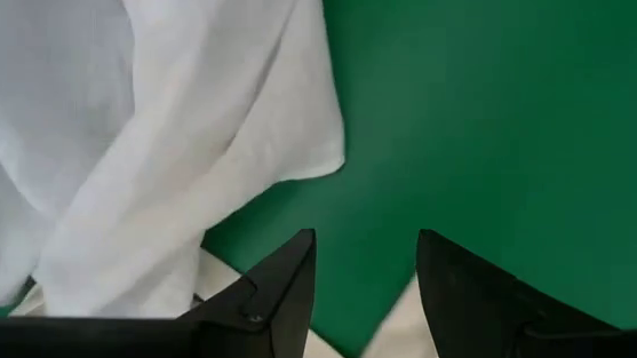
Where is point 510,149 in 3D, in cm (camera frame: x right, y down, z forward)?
(10.4, -1.6, 19.9)

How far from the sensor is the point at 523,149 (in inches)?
7.77

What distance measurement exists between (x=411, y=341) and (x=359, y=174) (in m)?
0.097

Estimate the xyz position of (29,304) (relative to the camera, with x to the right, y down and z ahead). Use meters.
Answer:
(-0.182, 0.079, 0.231)

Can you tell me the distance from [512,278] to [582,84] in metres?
0.172

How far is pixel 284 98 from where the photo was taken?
0.196 metres

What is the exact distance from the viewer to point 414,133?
0.690ft

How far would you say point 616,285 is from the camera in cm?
18.6

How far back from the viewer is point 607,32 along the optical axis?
0.631ft

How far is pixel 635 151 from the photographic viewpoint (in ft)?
0.615

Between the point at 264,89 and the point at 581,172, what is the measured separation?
0.171 metres

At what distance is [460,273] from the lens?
0.244 feet

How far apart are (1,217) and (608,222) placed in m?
0.353

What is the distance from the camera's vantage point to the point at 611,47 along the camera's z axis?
19.2 centimetres

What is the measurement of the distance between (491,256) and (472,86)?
9.4cm

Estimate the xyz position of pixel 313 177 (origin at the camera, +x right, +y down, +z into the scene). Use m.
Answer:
(-0.003, -0.001, 0.219)

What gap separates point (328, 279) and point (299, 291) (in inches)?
5.54

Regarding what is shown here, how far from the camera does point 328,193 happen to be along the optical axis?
0.219 metres
